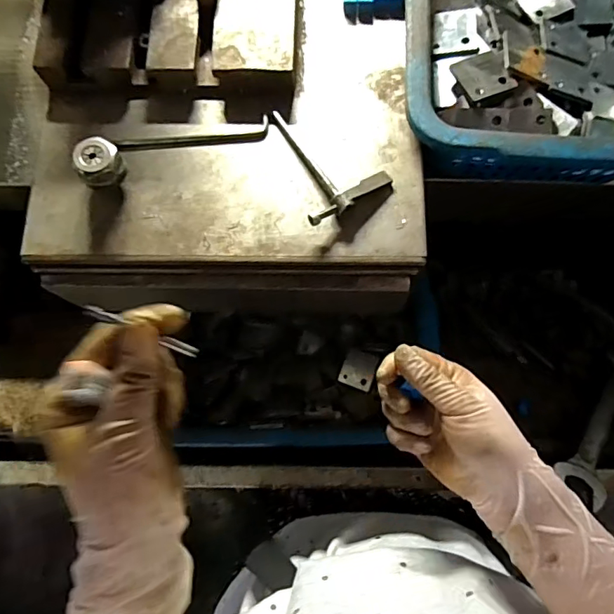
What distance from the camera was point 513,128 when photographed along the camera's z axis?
41.7cm

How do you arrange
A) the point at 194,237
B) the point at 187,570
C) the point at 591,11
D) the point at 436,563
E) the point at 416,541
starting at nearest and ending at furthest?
the point at 187,570, the point at 436,563, the point at 194,237, the point at 416,541, the point at 591,11

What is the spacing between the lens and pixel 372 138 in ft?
1.293

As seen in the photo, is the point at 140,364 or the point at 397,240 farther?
the point at 397,240

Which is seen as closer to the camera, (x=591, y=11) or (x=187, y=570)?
(x=187, y=570)

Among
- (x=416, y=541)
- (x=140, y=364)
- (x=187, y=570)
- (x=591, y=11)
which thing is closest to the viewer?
(x=140, y=364)

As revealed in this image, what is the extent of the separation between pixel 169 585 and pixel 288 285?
20.9cm

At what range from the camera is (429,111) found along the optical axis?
1.210ft

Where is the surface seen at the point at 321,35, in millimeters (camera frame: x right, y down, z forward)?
(15, -227, 422)

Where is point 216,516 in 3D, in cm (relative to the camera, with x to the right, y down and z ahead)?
(-23.3, 55.5, 131.4)

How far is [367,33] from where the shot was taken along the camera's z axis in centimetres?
42.0

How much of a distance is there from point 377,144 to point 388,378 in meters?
0.193

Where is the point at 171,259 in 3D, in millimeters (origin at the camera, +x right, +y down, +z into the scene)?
(-99, -34, 379)

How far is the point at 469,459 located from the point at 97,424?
0.208 meters

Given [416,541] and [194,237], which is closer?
[194,237]

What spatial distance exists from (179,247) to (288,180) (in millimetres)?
98

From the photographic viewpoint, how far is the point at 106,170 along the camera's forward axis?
365 mm

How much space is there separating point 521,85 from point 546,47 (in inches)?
2.35

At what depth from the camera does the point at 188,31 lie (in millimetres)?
398

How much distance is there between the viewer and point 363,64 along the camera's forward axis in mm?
414

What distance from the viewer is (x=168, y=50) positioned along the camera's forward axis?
0.391m

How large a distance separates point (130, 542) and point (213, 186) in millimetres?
259

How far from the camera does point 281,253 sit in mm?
374
